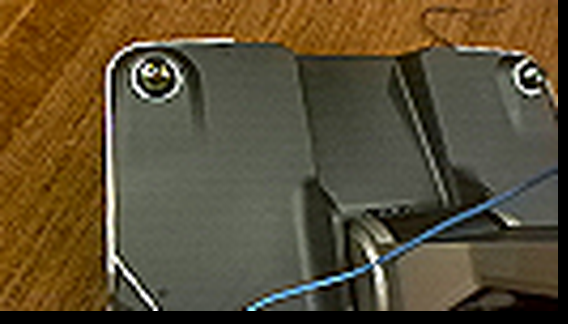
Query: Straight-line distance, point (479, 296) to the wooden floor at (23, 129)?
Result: About 719 mm
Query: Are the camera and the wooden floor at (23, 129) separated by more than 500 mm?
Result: Yes
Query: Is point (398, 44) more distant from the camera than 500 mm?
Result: Yes
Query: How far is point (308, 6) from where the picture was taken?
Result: About 851 mm
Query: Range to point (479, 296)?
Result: About 262 mm
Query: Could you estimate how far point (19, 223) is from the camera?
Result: About 642 mm
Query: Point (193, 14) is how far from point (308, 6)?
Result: About 248 mm
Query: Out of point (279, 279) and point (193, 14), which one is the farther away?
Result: Point (193, 14)
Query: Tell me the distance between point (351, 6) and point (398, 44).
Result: About 138 mm
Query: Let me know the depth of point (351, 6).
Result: About 879 mm
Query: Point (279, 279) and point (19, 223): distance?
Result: About 488 mm
